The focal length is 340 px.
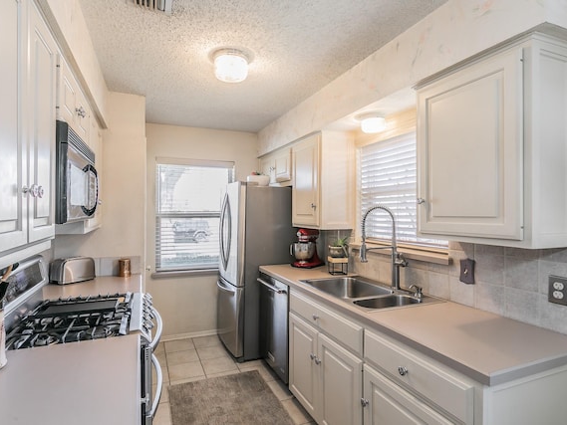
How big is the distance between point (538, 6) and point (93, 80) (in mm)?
2247

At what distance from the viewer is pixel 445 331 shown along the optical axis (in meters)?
1.48

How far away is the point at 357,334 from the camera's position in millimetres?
1756

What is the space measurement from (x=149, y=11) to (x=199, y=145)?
228 centimetres

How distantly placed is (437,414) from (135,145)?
274cm

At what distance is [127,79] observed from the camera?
99.1 inches

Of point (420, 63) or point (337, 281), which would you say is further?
point (337, 281)

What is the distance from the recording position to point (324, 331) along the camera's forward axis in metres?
2.10

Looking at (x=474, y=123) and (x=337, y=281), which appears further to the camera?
(x=337, y=281)

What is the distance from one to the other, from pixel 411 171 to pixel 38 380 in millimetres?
2284

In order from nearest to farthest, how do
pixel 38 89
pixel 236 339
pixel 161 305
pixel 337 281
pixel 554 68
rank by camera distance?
pixel 38 89 < pixel 554 68 < pixel 337 281 < pixel 236 339 < pixel 161 305

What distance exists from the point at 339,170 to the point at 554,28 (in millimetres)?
1708

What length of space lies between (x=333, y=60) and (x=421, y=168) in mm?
980

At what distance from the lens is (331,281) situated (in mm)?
2646

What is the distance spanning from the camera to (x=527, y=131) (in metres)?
1.31

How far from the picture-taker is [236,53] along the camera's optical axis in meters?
2.10

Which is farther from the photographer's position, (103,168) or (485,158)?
(103,168)

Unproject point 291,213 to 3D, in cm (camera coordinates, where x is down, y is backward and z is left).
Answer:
(1, -336, -8)

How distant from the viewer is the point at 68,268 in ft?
7.95

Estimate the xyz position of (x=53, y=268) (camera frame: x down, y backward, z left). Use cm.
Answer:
(41, -240, 168)

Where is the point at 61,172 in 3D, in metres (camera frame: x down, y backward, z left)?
(-0.16, -1.28, 0.87)

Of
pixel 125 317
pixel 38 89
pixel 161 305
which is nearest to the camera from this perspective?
pixel 38 89

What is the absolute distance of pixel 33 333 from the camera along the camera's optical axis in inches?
56.0
